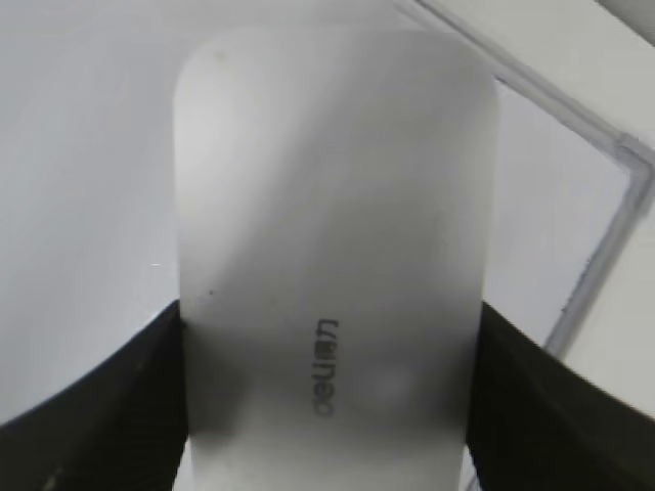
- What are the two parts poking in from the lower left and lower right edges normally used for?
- Gripping and holding things
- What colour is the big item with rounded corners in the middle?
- Light grey
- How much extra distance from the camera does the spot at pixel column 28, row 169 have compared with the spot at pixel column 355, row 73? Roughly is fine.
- 216 mm.
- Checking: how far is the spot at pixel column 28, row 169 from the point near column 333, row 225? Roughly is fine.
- 282 mm.
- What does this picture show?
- A light grey object with rounded corners and a deli logo sits between two black gripper fingers, above a pale surface with grey lines.
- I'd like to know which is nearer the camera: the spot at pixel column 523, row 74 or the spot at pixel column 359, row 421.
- The spot at pixel column 359, row 421.
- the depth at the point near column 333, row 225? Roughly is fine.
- 98 mm.
